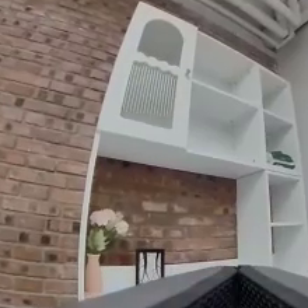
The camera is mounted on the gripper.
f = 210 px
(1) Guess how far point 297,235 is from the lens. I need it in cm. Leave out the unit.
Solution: 90.3
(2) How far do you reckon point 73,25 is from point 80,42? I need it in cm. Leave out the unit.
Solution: 13.4
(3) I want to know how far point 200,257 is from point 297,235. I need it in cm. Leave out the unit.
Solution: 53.5
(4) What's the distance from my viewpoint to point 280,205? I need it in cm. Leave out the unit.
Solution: 107.1
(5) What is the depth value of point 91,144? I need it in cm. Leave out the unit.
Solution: 104.5
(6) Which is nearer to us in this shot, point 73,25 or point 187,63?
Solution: point 187,63
